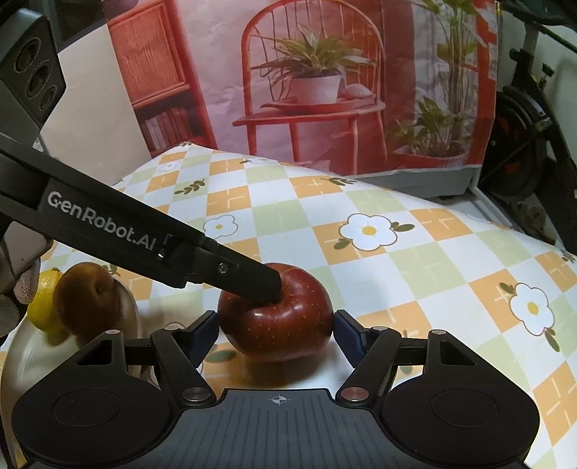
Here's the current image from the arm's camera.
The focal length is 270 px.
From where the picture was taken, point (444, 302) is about 7 inches away.
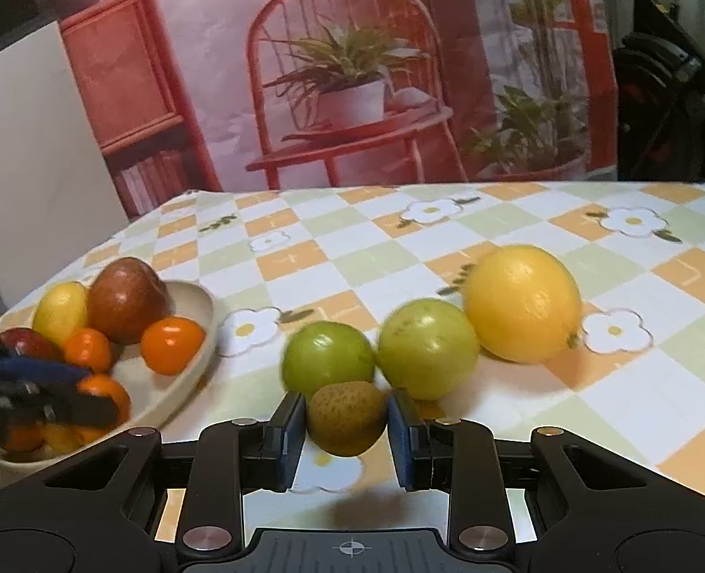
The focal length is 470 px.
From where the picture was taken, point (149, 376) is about 11 inches away.
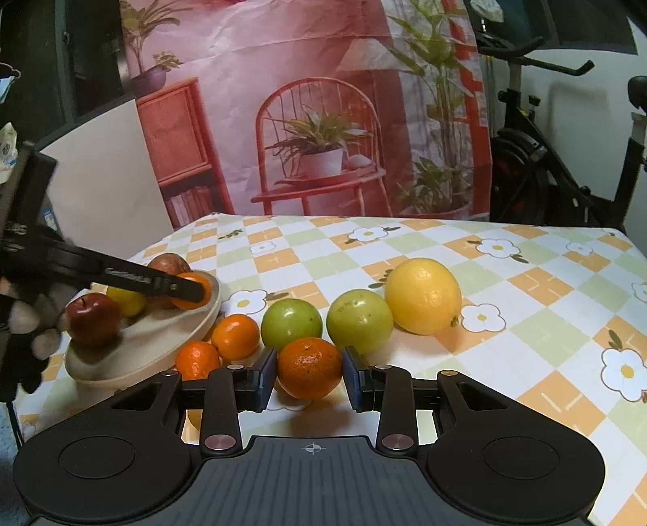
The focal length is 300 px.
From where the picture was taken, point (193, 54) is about 26 inches away.
